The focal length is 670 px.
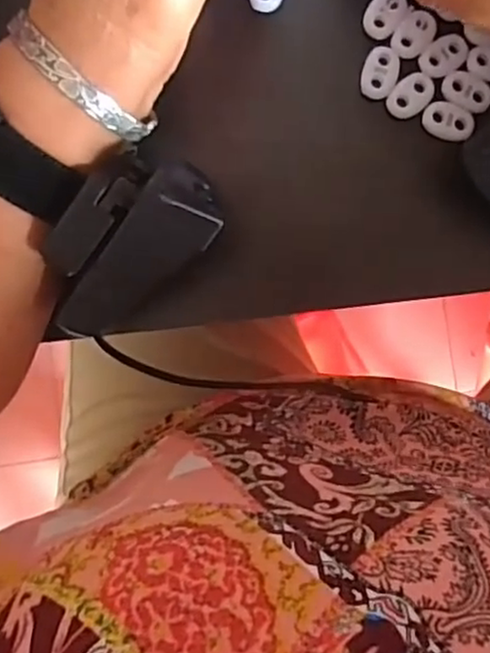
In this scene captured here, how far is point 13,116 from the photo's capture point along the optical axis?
210mm

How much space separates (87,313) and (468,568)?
0.16 meters

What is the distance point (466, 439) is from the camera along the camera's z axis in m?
0.34

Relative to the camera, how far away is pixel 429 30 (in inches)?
10.82

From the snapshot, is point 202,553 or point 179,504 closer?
point 202,553

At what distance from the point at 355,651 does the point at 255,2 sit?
9.64 inches

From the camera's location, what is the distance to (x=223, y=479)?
266mm

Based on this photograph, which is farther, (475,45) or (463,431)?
(463,431)

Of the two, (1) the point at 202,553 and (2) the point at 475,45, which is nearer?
(1) the point at 202,553

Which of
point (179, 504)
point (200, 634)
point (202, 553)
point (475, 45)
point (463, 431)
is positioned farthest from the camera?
point (463, 431)

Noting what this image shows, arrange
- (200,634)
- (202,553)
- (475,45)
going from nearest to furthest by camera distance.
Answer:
(200,634)
(202,553)
(475,45)

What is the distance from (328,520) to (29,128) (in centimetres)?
16.2

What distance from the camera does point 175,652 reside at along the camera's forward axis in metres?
0.19

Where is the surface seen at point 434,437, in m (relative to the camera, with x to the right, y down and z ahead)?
(0.097, 0.056, 0.338)

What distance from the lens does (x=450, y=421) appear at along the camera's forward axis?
0.34 metres

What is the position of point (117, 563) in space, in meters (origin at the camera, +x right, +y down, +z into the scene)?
(-0.038, 0.072, 0.219)

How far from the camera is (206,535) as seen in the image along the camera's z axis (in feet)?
0.74

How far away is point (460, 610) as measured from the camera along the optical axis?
0.671 feet

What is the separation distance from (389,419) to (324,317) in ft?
2.23

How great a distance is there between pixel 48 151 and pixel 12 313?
0.06m

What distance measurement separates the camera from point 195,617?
203 millimetres

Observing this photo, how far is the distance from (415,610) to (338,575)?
26 millimetres

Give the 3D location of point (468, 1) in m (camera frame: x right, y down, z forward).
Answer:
(0.076, -0.110, 0.213)
